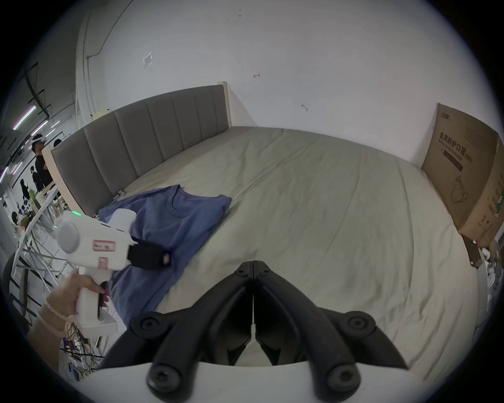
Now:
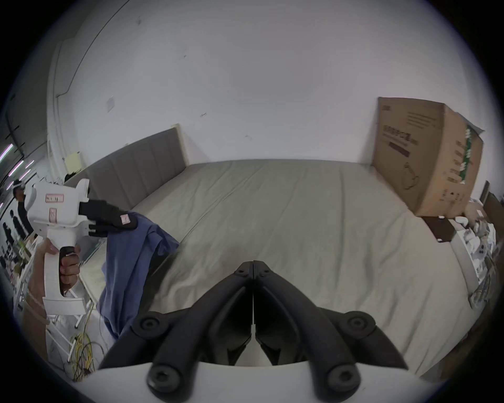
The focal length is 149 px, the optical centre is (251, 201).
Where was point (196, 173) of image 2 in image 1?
[242, 135]
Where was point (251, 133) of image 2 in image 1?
[309, 104]
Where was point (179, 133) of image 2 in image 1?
[225, 92]
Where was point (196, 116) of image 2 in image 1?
[249, 76]
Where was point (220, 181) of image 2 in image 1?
[273, 145]
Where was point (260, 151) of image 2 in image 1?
[315, 125]
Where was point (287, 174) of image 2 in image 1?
[347, 153]
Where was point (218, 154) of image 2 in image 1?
[267, 119]
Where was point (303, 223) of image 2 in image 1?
[375, 208]
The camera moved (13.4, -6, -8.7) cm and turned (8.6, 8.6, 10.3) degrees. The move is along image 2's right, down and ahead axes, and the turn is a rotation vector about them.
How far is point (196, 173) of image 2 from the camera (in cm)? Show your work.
In image 1: (242, 135)
Lens distortion: too large to triangulate
Depth ≈ 98.5 cm
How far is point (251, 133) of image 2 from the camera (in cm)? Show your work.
In image 1: (309, 104)
Lens distortion: too large to triangulate
Depth ≈ 98.2 cm
